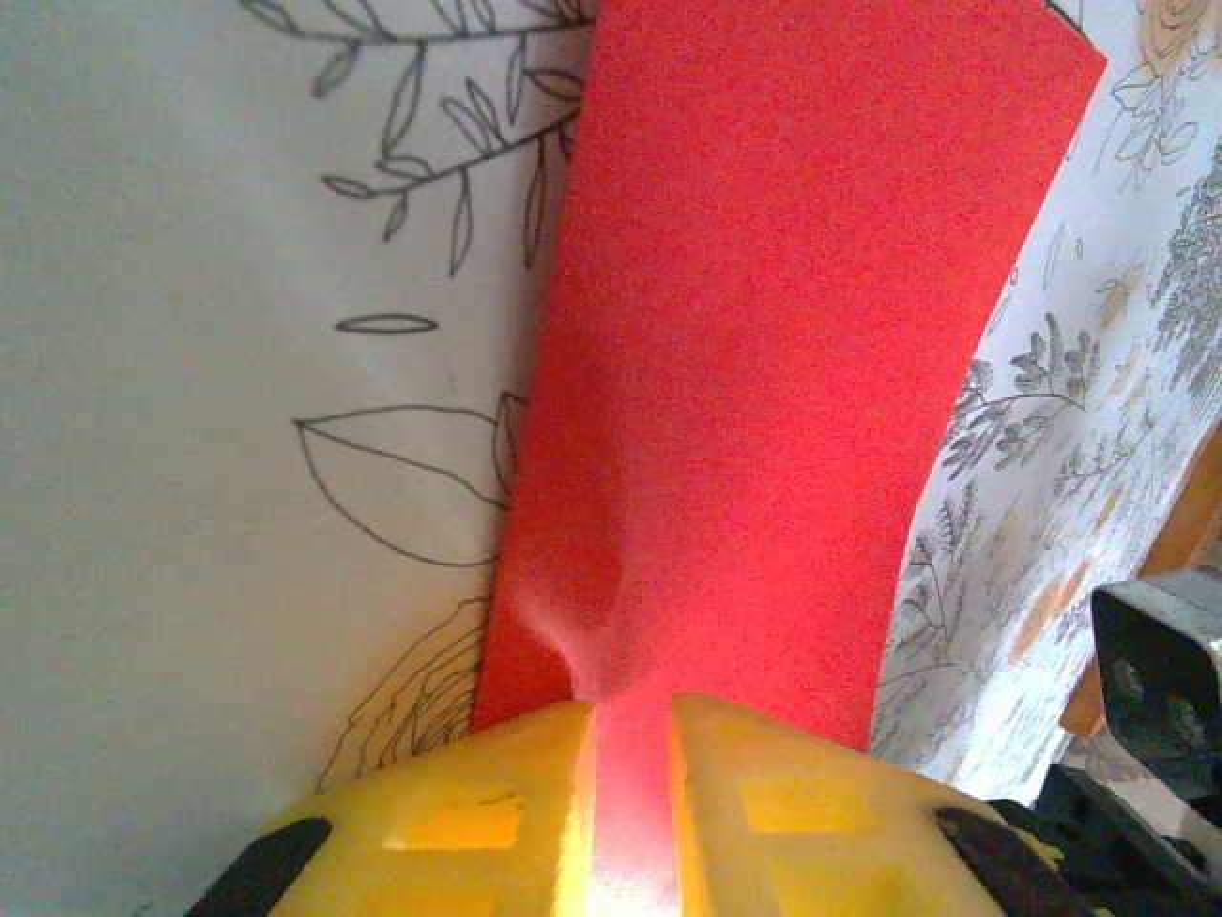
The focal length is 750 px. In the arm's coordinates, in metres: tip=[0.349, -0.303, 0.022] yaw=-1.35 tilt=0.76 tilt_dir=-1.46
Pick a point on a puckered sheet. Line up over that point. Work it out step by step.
Puckered sheet: pixel (783, 325)
Spot straight below the gripper: (613, 717)
Gap right in the image ≈ 0.026 m
Gap up in the image ≈ 0.046 m
Image right, in the arm's axes = (cos(yaw), sin(yaw)) = (cos(-1.35), sin(-1.35)) = (0.219, -0.976)
Image up, in the arm's axes = (-sin(yaw), cos(yaw)) = (0.976, 0.219)
Move = gap right × image right + gap up × image up = 0.026 × (0.219, -0.976) + 0.046 × (0.976, 0.219) = (0.051, -0.015) m
Goal = tip + move = (0.349, -0.303) + (0.051, -0.015) = (0.400, -0.318) m
Length of the move = √(0.051² + (-0.015)²) = 0.053 m
Already lined up (within 0.02 m)? 0.053 ≥ 0.02, so no
